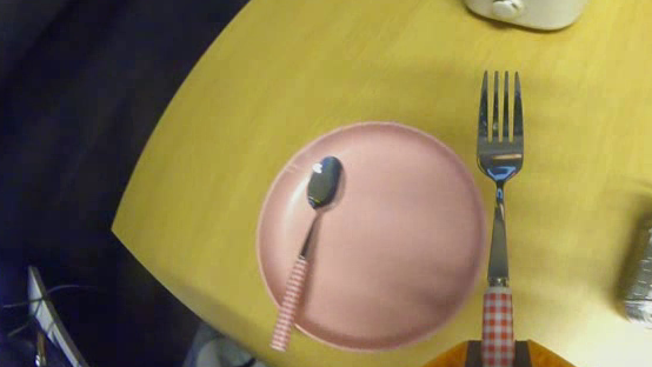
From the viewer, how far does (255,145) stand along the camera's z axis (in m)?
0.440

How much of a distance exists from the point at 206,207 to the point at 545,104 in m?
0.388

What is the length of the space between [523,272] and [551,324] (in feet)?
0.170

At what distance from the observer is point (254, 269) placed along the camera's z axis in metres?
0.386

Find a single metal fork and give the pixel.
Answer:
(500, 228)

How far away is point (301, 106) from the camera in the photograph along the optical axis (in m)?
0.427

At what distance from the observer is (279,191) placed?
1.200 feet

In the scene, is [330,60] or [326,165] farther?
[330,60]

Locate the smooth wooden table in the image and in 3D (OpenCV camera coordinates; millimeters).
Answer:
(586, 111), at (219, -78, 273)

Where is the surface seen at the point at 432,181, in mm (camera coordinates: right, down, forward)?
(87, -2, 309)

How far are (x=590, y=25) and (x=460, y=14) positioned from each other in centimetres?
14.4

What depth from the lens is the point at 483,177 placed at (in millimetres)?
296

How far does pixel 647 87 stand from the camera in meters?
0.250

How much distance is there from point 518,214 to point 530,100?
0.407 feet

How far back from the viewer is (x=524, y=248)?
262mm

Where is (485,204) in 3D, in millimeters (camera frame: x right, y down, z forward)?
(121, 18, 277)

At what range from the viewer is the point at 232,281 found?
398 mm

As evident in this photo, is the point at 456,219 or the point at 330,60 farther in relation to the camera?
the point at 330,60

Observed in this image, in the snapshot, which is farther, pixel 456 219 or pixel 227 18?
pixel 227 18
